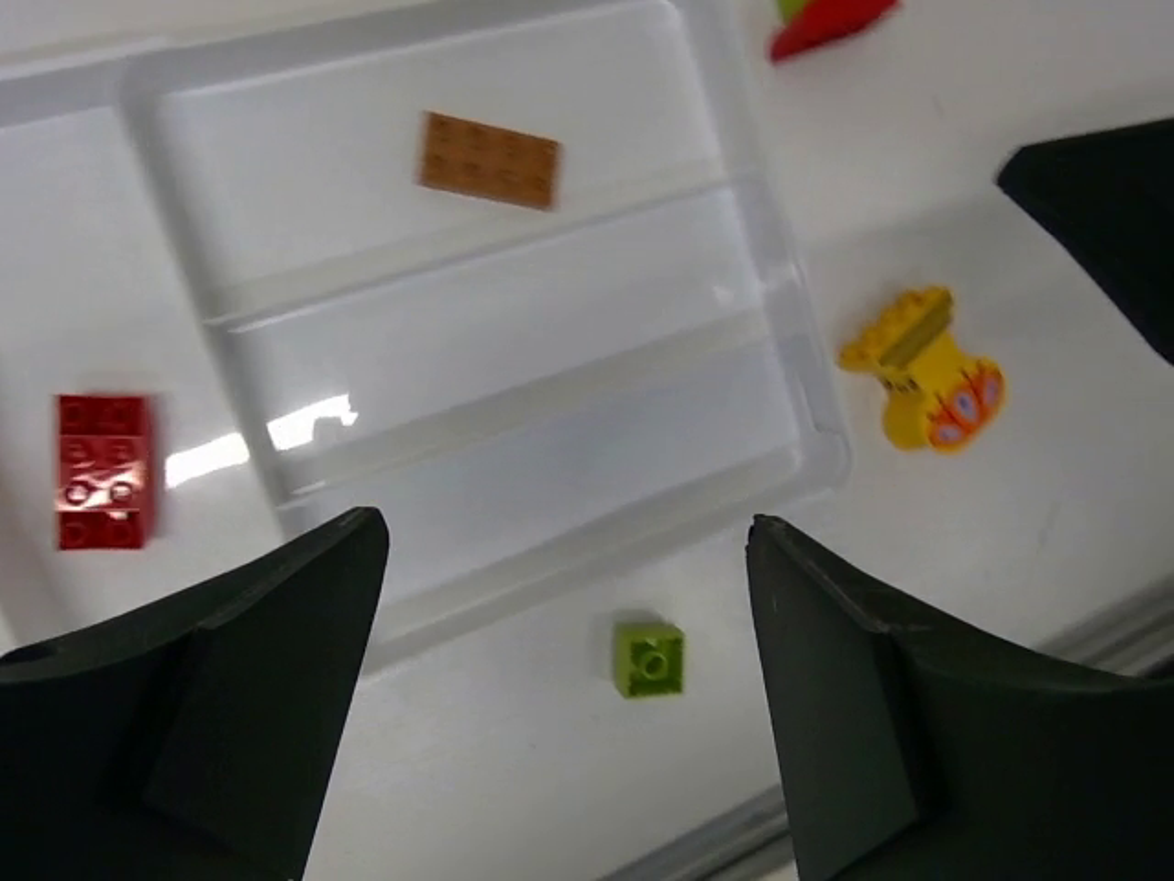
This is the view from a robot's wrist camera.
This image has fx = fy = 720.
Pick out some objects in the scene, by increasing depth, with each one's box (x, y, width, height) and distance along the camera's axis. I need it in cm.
1. red toy piece: [55, 395, 101, 156], 29.0 cm
2. white plastic tray: [0, 0, 847, 670], 31.4 cm
3. brown toy brick: [418, 112, 143, 97], 33.1 cm
4. green toy block: [613, 624, 71, 75], 36.6 cm
5. yellow toy figure: [838, 286, 169, 167], 38.9 cm

